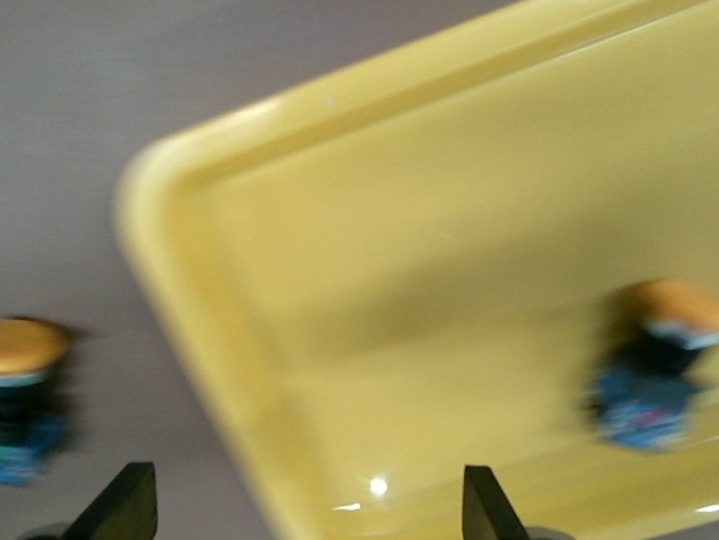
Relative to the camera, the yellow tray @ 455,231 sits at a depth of 24.3 centimeters.
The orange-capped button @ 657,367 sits 23.5 centimeters from the camera.
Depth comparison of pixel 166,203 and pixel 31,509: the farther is pixel 31,509.
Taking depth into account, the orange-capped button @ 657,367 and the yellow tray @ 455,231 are 11.0 centimeters apart.
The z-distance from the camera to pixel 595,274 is 25.3 centimeters.
